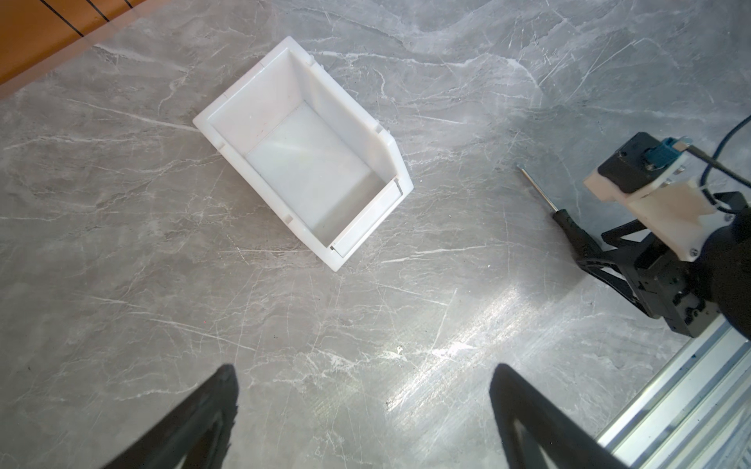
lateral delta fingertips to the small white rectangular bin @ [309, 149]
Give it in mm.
left 66

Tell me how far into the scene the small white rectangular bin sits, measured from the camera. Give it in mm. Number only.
319

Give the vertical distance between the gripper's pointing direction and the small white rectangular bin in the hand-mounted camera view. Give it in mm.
up 26

